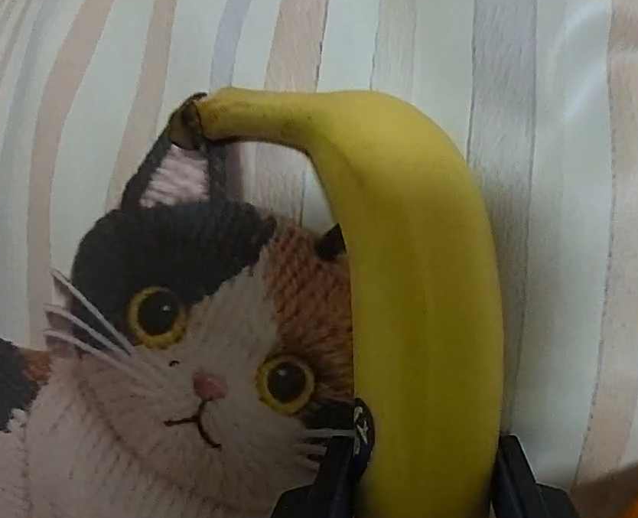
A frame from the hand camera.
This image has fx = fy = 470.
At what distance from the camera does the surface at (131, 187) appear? Estimated at 11.9 centimeters.
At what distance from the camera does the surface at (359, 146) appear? Estimated at 9.3 centimeters.
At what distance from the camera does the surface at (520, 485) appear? Estimated at 7.5 centimeters.
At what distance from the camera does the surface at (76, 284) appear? Estimated at 12.1 centimeters.
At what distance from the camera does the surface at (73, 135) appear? Estimated at 12.7 centimeters.
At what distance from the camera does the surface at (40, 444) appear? Estimated at 11.6 centimeters.
